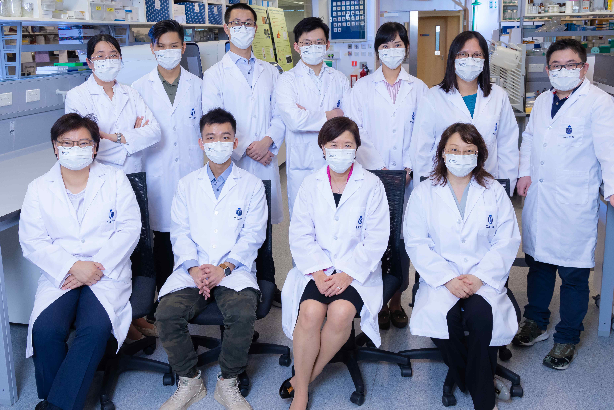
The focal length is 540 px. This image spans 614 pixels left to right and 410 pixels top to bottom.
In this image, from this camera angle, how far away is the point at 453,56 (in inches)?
88.1

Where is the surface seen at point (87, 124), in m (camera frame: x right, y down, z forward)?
(-0.81, -0.30, 1.99)

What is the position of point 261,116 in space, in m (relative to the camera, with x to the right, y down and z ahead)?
(-0.22, -0.43, 2.62)

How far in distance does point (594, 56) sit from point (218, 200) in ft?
7.38

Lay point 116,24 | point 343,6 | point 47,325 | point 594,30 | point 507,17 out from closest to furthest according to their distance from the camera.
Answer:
point 47,325, point 594,30, point 116,24, point 507,17, point 343,6

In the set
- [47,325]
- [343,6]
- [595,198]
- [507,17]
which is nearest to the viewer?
[47,325]

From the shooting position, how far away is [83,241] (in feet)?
6.52

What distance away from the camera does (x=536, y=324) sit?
239cm

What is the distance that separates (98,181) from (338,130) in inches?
36.1

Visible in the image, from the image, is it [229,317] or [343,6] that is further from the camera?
[343,6]

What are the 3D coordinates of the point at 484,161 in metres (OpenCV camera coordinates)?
(0.66, -0.16, 2.02)

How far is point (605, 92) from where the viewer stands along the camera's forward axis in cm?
214

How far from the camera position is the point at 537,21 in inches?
208

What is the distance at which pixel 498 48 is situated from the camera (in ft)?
14.0

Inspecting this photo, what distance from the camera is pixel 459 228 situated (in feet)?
6.47

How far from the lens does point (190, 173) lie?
7.22 ft

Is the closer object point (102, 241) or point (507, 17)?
point (102, 241)

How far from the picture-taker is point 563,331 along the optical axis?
2243mm

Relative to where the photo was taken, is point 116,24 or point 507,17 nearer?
point 116,24

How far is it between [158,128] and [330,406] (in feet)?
4.60

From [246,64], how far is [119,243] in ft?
3.62

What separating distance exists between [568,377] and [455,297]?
2.10ft

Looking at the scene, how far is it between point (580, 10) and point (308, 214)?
152 inches
